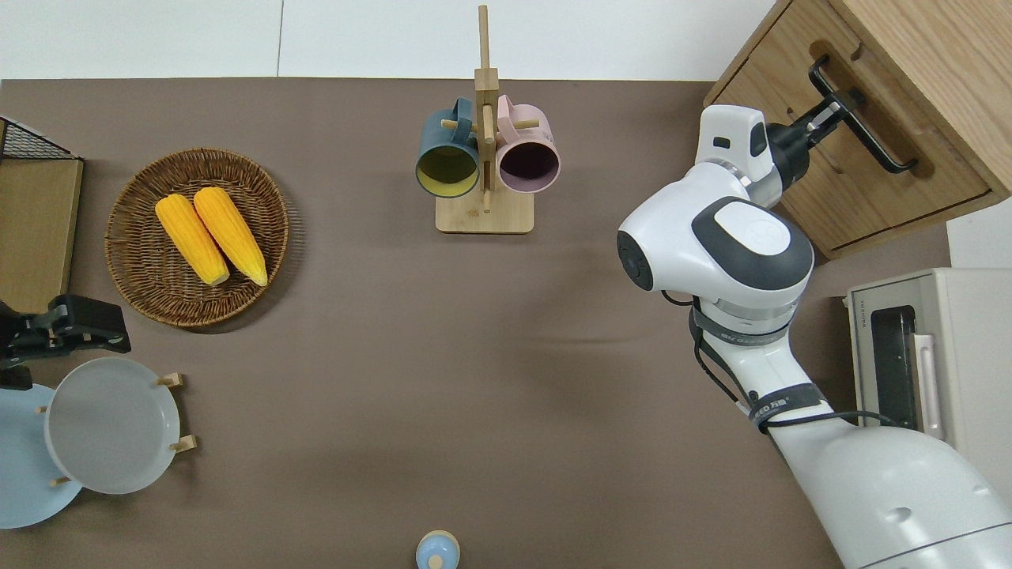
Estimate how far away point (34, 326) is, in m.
0.427
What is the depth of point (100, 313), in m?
0.459
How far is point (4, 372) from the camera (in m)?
0.486
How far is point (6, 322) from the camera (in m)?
0.403
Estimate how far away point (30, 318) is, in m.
0.428
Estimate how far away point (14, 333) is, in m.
0.409
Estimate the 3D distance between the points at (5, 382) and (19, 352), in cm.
8.9
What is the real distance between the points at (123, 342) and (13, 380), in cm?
9.8
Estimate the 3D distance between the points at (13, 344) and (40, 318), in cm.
2.6
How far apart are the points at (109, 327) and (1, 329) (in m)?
0.072
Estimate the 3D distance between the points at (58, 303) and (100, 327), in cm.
3.5
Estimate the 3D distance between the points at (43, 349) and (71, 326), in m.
0.041
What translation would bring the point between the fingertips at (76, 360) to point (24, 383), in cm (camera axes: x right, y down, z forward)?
-3.7, 1.9, -1.4
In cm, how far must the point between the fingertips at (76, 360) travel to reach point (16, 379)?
4.5
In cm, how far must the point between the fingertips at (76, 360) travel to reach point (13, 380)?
4.7
